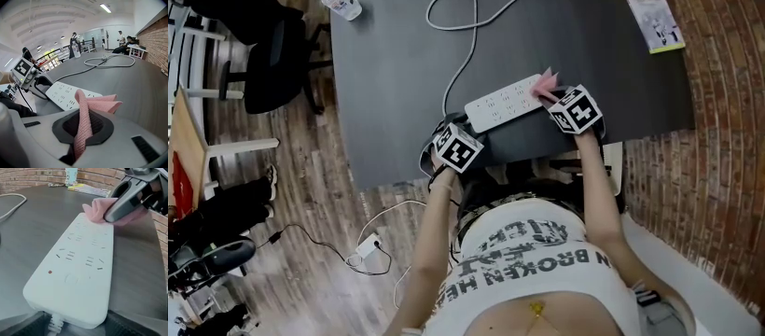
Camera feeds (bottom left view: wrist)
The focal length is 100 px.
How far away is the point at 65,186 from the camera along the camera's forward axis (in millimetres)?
718

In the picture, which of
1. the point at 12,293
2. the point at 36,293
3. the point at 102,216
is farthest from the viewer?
the point at 102,216

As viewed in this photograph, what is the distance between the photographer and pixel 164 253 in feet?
2.432

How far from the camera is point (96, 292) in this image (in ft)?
0.318

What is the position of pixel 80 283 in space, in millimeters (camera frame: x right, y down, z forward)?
(-3, 34, 105)

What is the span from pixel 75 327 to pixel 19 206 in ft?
1.339

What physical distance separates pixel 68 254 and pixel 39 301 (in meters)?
0.068

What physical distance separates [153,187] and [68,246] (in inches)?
7.36

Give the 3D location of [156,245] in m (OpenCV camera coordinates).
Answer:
(0.202, -0.022, 0.255)

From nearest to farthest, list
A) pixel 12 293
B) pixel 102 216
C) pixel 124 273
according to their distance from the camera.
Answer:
pixel 12 293 < pixel 124 273 < pixel 102 216

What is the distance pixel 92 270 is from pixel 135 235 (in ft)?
0.694

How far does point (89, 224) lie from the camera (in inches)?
8.00

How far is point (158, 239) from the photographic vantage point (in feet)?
0.943

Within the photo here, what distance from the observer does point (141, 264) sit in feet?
0.611

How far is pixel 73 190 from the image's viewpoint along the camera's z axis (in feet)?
2.037

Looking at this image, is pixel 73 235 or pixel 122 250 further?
pixel 122 250

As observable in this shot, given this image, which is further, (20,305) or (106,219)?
(106,219)

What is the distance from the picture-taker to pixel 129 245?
22.5 cm

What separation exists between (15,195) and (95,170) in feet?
1.964

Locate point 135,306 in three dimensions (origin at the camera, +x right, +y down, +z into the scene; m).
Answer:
(0.071, 0.072, 0.120)

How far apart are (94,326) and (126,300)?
5.8 centimetres

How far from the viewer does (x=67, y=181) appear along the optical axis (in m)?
0.683
